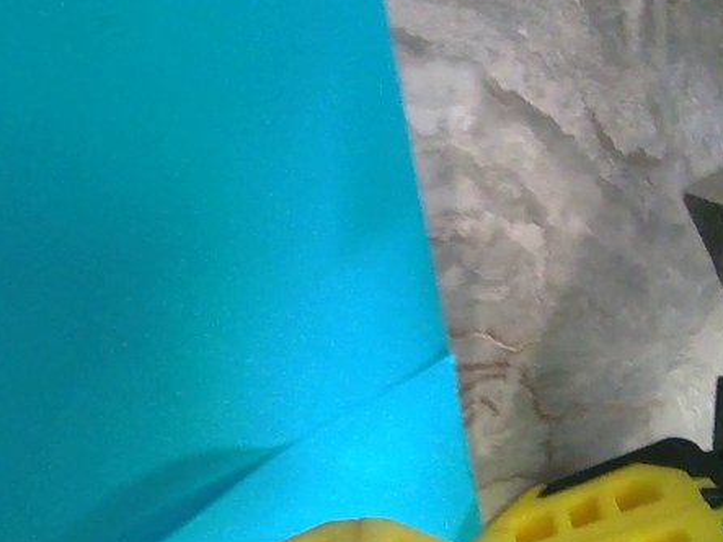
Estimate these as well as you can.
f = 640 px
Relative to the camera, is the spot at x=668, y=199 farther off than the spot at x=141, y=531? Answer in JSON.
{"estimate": true}
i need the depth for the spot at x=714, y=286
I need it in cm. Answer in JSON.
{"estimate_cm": 22}
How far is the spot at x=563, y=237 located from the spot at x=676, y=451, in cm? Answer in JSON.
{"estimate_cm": 6}
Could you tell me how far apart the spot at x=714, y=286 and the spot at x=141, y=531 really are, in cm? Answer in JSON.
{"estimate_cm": 20}
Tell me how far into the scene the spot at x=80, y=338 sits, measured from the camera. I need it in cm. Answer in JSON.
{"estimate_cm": 9}
